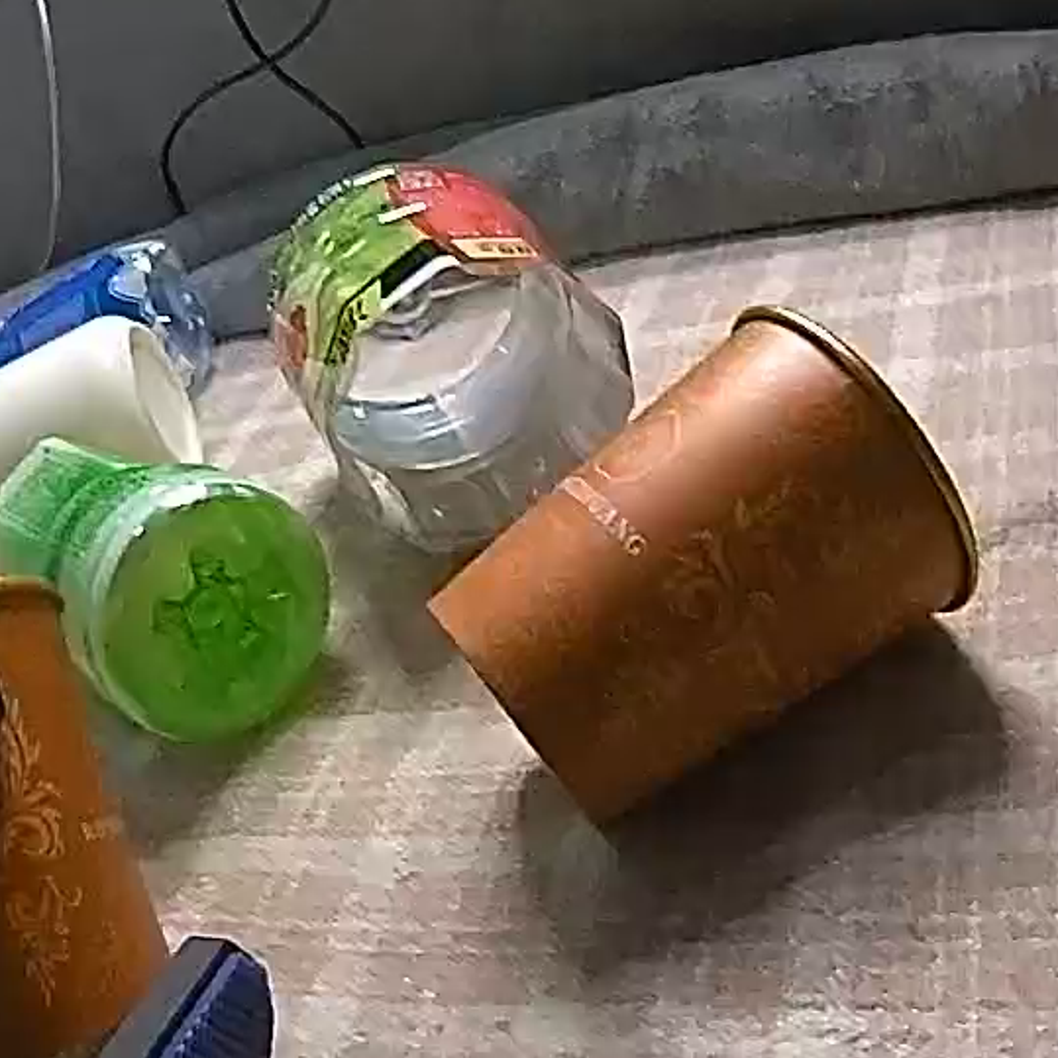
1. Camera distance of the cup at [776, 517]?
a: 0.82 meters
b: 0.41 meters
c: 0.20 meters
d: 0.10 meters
c
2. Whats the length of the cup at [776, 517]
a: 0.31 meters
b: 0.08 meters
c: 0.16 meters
b
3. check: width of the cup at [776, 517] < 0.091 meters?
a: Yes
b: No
a
